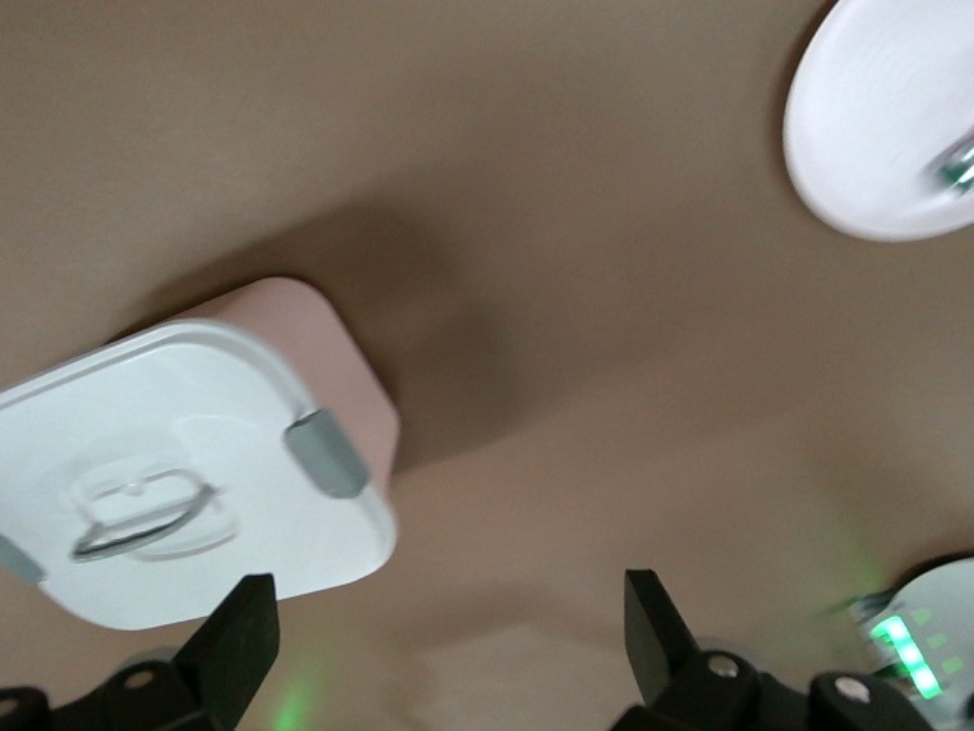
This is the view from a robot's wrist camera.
jaws-to-white plate at (880,99) translation (centimetres; positive means left and up and forward): [-27, 21, 24]
